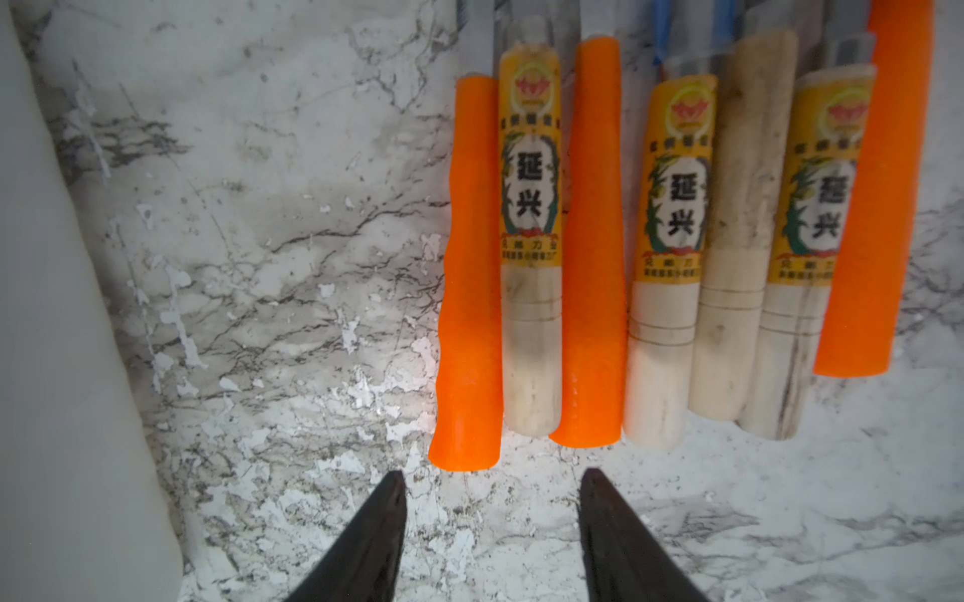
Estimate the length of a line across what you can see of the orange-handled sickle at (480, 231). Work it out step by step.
Physical span ≈ 14.3 cm
Edges: (462, 471), (492, 78)
Apparent span = sqrt((492 - 462)^2 + (471 - 78)^2) = 394 px
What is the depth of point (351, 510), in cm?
17.2
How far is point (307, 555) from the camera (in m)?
0.179
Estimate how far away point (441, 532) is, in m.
0.176
